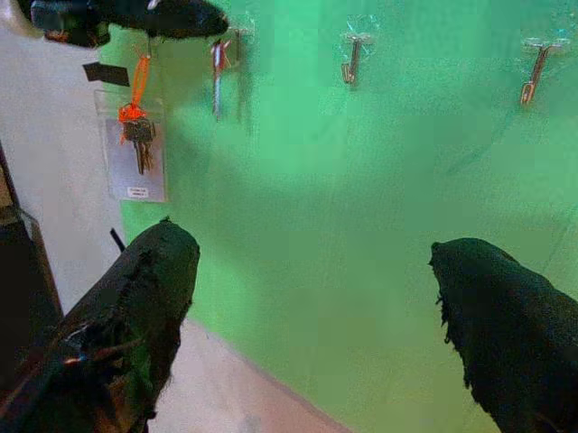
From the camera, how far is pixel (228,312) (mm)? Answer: Approximately 390 mm
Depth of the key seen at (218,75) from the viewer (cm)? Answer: Approximately 27.8 cm
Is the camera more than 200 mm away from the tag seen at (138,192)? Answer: Yes
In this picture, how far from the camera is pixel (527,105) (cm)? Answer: Approximately 17.3 cm
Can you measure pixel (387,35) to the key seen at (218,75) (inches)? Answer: Approximately 5.3 in
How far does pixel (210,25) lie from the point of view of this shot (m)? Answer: Approximately 0.231 m
